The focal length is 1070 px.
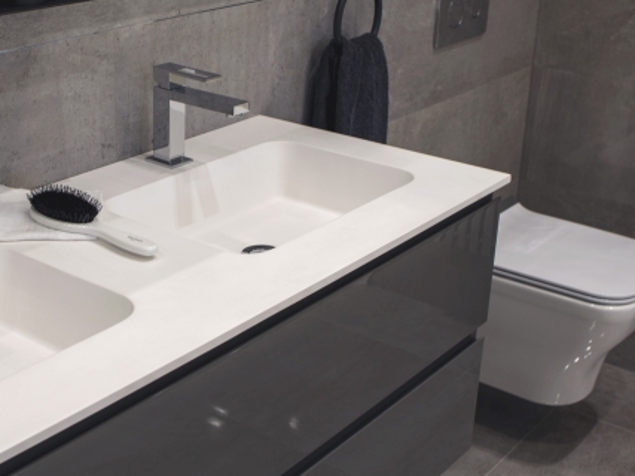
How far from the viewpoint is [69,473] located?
115 centimetres

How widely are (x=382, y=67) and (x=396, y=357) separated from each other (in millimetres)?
765

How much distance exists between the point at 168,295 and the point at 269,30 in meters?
0.91

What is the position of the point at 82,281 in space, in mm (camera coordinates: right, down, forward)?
(-315, 59, 1412)

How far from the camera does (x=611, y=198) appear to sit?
3.15 meters

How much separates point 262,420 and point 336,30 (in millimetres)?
1058

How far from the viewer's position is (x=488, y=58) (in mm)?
2913

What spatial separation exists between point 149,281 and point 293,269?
20 centimetres

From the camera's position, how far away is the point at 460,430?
2.07 metres

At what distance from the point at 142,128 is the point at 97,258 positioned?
1.61ft

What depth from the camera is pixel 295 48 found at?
223 cm

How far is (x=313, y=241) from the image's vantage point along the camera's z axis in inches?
62.5

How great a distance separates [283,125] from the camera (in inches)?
84.3

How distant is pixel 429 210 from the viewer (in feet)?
5.70

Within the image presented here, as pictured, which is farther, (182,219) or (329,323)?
(182,219)

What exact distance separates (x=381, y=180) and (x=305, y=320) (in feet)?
1.68

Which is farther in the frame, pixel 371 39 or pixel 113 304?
pixel 371 39

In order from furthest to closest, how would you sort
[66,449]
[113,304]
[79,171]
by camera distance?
[79,171] > [113,304] > [66,449]

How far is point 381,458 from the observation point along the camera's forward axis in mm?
1808

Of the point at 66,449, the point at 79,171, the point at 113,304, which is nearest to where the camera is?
the point at 66,449

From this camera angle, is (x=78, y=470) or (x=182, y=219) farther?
(x=182, y=219)

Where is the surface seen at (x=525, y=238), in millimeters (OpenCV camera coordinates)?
(502, 0, 2692)

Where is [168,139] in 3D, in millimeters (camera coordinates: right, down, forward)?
(-264, -176, 1876)
